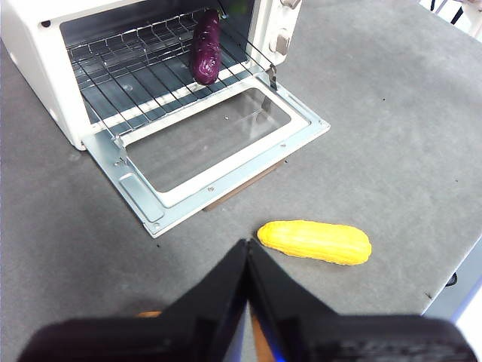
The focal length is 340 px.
**For this image, is the camera closer to the dark purple eggplant @ (205, 50) or not, when compared with the yellow corn cob @ (315, 240)?**
Nope.

**Camera distance of the point at (190, 14)?**
23.6 inches.

**I need to know which is nearer the camera, the cream-white oven @ (30, 44) or the point at (254, 133).**
The cream-white oven @ (30, 44).

